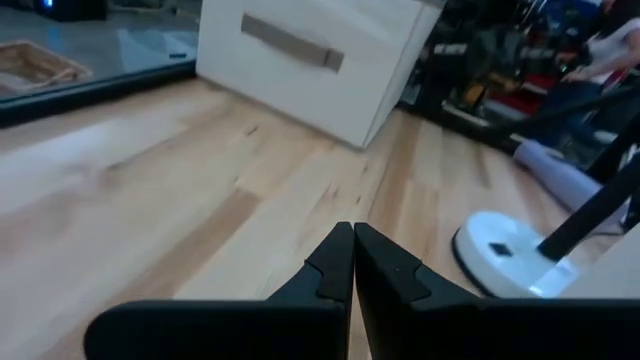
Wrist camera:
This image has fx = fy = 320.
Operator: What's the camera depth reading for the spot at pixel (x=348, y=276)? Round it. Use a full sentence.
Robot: The spot at pixel (x=348, y=276) has a depth from the camera of 0.07 m.
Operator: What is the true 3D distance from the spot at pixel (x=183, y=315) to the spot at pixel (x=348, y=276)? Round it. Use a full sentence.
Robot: The vector from the spot at pixel (x=183, y=315) to the spot at pixel (x=348, y=276) has a length of 0.04 m.
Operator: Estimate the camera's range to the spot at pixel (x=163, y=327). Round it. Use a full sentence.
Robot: In camera coordinates, the spot at pixel (x=163, y=327) has a depth of 0.03 m.
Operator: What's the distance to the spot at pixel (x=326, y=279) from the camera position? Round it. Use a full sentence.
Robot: The range from the camera to the spot at pixel (x=326, y=279) is 0.07 m.
